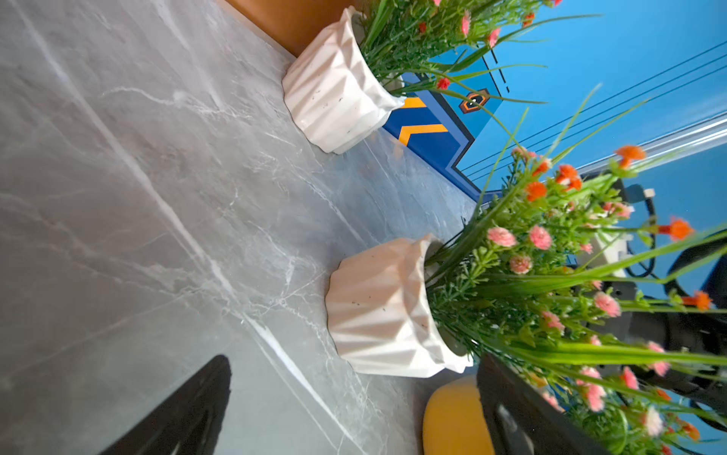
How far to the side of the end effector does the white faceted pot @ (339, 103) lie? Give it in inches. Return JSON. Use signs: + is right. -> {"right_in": -0.5}
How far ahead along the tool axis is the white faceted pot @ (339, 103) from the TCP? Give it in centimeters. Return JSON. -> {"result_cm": 16.5}
